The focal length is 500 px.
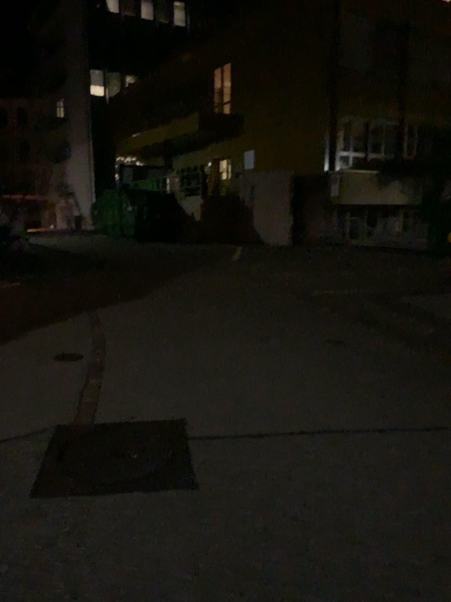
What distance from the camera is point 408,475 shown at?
2.81 m

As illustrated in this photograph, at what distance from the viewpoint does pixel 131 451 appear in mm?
2977

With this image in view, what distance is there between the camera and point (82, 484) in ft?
8.57

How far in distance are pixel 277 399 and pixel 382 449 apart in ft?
3.12

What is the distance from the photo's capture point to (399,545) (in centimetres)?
221

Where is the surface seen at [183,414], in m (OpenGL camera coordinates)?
(-0.29, -0.84, -3.56)

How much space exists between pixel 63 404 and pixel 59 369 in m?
0.69

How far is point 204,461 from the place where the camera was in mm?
2898

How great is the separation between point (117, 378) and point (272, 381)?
1.28m

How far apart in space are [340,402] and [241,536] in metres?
1.80

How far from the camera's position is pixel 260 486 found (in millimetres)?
2648

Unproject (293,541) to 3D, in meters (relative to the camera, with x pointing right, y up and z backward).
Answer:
(0.31, -1.09, -2.23)

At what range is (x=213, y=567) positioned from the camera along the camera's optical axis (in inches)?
80.4

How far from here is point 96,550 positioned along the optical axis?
6.99 feet

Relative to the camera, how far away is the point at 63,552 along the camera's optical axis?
211cm

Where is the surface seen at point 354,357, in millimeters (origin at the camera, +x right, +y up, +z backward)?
(1227, -594, -4742)
